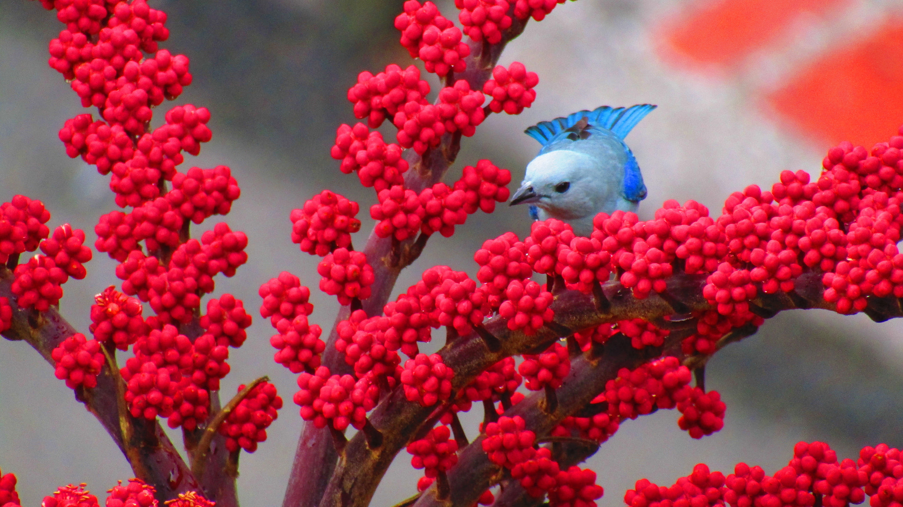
* **the blue-gray bird grip opening:** 60 mm
* **the blue-gray bird distance from viewpoint:** 507 mm
